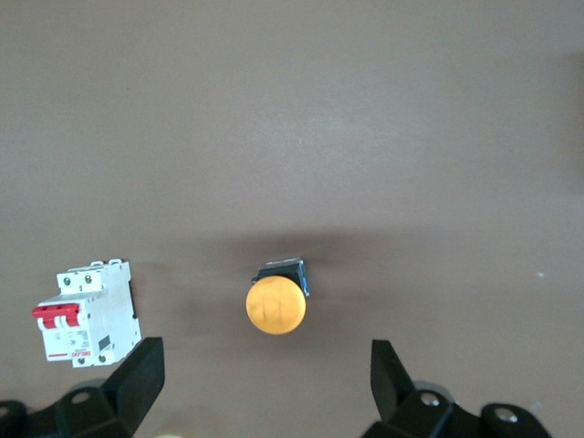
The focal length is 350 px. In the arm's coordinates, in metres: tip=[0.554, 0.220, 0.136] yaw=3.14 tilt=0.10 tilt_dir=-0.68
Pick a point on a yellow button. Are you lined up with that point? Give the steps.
Yellow button: pixel (276, 303)
Spot straight below the gripper: (284, 305)
Gap right in the picture ~ -0.005 m
Gap up in the picture ~ 0.002 m
Picture right, in the arm's axes = (cos(yaw), sin(yaw)) = (cos(3.14), sin(3.14)) = (-1.000, 0.002)
Picture up, in the arm's axes = (-sin(yaw), cos(yaw)) = (-0.002, -1.000)
Move = gap right * picture right + gap up * picture up = -0.005 * (-1.000, 0.002) + 0.002 * (-0.002, -1.000) = (0.005, -0.002) m
New position = tip + move = (0.554, 0.220) + (0.005, -0.002) = (0.559, 0.218) m
Length of the move = sqrt(0.005**2 + (-0.002)**2) = 0.005 m
Lined up (within 0.02 m)? 0.005 < 0.02, so yes
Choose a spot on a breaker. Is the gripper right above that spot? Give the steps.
Breaker: pixel (87, 312)
Spot straight below the gripper: (284, 305)
Gap right in the picture ~ -0.145 m
Gap up in the picture ~ -0.009 m
Picture right, in the arm's axes = (cos(yaw), sin(yaw)) = (cos(3.14), sin(3.14)) = (-1.000, 0.002)
Picture up, in the arm's axes = (-sin(yaw), cos(yaw)) = (-0.002, -1.000)
Move = gap right * picture right + gap up * picture up = -0.145 * (-1.000, 0.002) + (-0.009) * (-0.002, -1.000) = (0.145, 0.009) m
New position = tip + move = (0.554, 0.220) + (0.145, 0.009) = (0.699, 0.229) m
Length of the move = sqrt(0.145**2 + 0.009**2) = 0.145 m
Lined up (within 0.02 m)? 0.145 >= 0.02, so no
